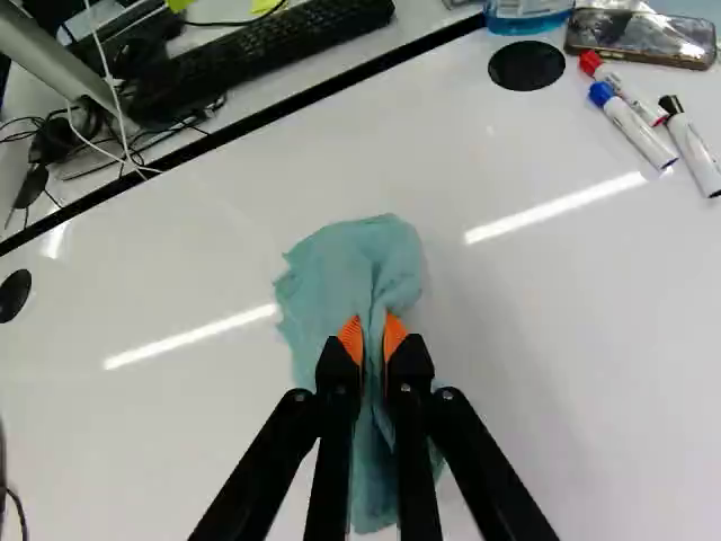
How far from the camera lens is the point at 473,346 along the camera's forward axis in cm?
24.8

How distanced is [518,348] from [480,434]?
0.531 ft

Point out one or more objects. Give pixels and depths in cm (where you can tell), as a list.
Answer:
- green towel (348, 264)
- phone (641, 35): 30.2 cm

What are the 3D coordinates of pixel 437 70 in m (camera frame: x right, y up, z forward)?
(0.092, 0.289, 0.365)

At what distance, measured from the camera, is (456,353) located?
0.817ft

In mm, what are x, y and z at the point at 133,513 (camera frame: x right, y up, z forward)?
(-240, -234, 259)

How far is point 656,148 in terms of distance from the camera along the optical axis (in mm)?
258

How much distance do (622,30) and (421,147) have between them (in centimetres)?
28.2

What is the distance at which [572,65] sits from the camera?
0.321 m

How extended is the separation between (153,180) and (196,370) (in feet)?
1.037

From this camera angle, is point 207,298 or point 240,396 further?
point 207,298

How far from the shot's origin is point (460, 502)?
0.699ft

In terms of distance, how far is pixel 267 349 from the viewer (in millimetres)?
289

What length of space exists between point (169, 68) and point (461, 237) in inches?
22.07

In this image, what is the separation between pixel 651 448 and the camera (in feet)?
0.652

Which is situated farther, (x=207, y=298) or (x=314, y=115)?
(x=314, y=115)

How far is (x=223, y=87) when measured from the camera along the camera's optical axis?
42.4 centimetres

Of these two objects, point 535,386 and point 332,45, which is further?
point 332,45
